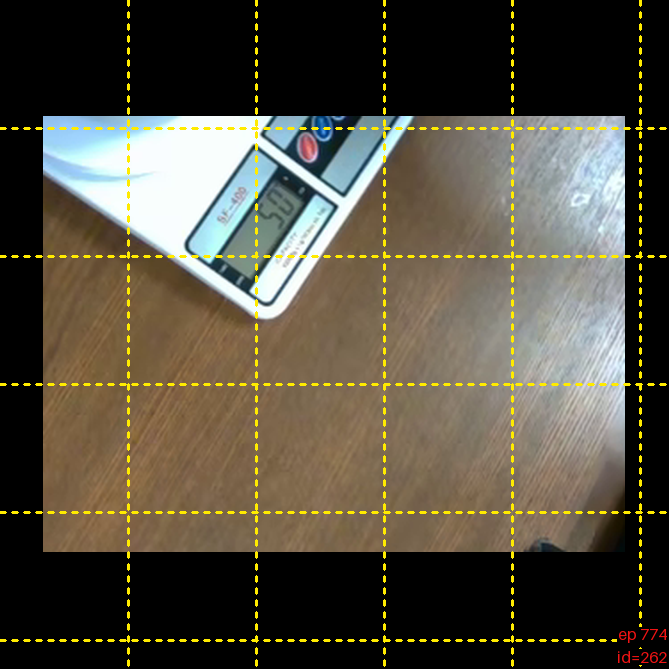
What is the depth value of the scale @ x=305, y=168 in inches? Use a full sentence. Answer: The distance from the camera to the scale @ x=305, y=168 is 12.5 in.
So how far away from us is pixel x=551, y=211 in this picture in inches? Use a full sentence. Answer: Along the camera's viewing axis, pixel x=551, y=211 is 14.2 in out.
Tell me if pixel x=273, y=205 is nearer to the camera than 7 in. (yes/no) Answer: no
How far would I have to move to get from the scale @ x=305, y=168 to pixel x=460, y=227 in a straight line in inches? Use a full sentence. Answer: The distance from the scale @ x=305, y=168 to pixel x=460, y=227 is 3.8 in.
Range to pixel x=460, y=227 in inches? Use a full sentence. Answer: The scene depth at pixel x=460, y=227 is 13.7 in.
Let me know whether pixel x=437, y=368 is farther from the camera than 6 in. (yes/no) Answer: yes
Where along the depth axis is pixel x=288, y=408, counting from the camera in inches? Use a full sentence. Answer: Measured from the camera, pixel x=288, y=408 is 12.5 in away.
